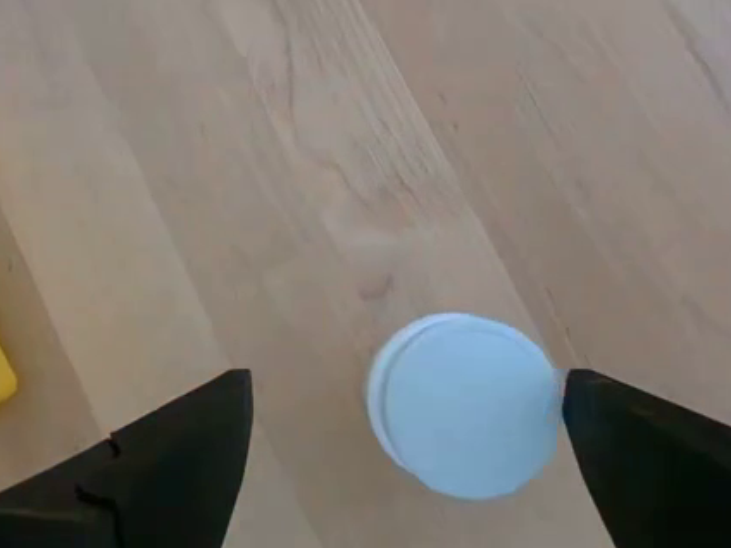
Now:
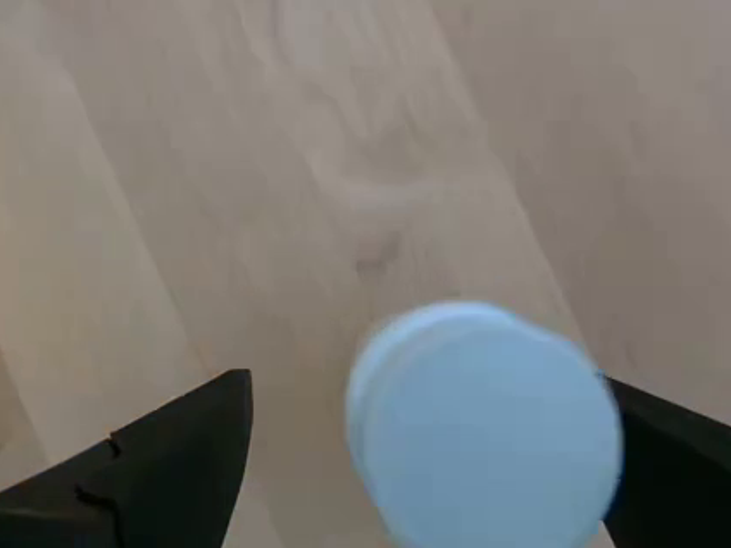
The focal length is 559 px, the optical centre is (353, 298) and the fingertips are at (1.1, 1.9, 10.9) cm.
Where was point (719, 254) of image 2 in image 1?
[659, 278]
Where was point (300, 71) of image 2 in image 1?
[311, 145]
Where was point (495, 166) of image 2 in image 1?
[470, 215]
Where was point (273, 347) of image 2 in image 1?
[297, 363]
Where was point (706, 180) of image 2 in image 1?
[644, 220]
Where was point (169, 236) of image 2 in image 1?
[210, 276]
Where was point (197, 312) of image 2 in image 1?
[235, 337]
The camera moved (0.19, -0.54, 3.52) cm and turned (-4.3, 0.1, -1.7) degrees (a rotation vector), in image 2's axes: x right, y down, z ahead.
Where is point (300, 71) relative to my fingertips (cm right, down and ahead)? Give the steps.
Same point in image 1: (311, 145)
Lens distortion: small
Corrected for the turn = (311, 145) rotated by (4.3, -0.1, 1.7) degrees = (314, 98)
Shift in y = 98 - 71 = 27 px
Pixels from centre = 98 - 298 = -200 px
Depth = (focal length * move down - pixels from centre * move ahead) / shift = (559 * (-0.54) - (-200) * 3.52) / 27 = (-301.86 - (-704)) / 27 = 402.14 / 27 = 14.9 cm
Right of the camera = (x - centre x) * depth / focal length = (300 - 353) * 14.9 / 559 = -1.4 cm
Down from the camera = (y - centre y) * depth / focal length = (71 - 298) * 14.9 / 559 = -6.1 cm
Offset = (right, down, depth) - fingertips = (-1.4, -6.1, 14.9) - (1.1, 1.9, 10.9) = (-2.5, -8.0, 4.0) cm
Is that point where the fingertips would close? no
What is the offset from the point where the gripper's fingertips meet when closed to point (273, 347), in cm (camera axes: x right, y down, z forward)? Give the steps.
Same point in image 1: (297, 363)
Lens distortion: small
Corrected for the turn = (297, 363) rotated by (4.3, -0.1, 1.7) degrees = (295, 319)
Shift in y = 319 - 347 = -28 px
Pixels from centre = 319 - 298 = 21 px
Depth = (focal length * move down - pixels from centre * move ahead) / shift = (559 * (-0.54) - 21 * 3.52) / (-28) = (-301.86 - 73.92) / (-28) = -375.78 / (-28) = 13.4 cm
Right of the camera = (x - centre x) * depth / focal length = (273 - 353) * 13.4 / 559 = -1.9 cm
Down from the camera = (y - centre y) * depth / focal length = (347 - 298) * 13.4 / 559 = 1.2 cm
Offset = (right, down, depth) - fingertips = (-1.9, 1.2, 13.4) - (1.1, 1.9, 10.9) = (-3.0, -0.7, 2.5) cm
Is that point where the fingertips would close? no
